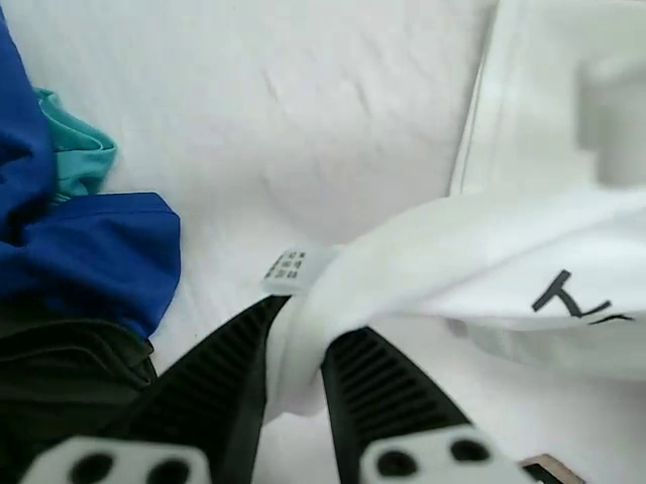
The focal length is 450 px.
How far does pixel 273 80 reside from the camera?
0.207 meters

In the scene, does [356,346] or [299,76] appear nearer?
[356,346]

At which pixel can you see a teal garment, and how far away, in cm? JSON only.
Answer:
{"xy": [76, 161], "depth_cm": 20.7}

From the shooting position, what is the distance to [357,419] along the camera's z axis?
0.089 metres

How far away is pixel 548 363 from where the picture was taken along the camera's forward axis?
0.704 ft

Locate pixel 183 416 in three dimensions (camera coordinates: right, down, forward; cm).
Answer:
(-2.6, 3.3, 8.6)

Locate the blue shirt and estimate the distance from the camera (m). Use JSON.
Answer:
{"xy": [91, 252], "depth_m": 0.194}

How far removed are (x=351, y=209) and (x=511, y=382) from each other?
0.114 meters

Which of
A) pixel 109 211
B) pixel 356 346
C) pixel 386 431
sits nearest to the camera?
pixel 386 431

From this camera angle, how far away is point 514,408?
0.736 feet

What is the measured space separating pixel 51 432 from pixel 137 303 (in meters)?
0.076

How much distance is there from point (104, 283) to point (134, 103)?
8.6 cm

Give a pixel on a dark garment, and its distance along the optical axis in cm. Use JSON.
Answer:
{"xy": [61, 373], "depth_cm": 19.9}

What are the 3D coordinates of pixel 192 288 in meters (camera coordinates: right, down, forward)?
(-0.066, 0.023, 0.230)

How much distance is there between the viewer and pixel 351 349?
0.362ft

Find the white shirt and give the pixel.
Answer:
(454, 261)

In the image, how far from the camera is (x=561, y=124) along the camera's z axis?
0.646ft

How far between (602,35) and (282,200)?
15.3 cm

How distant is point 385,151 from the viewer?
8.17 inches

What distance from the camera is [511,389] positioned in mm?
222

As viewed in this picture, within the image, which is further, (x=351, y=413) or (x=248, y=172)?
(x=248, y=172)
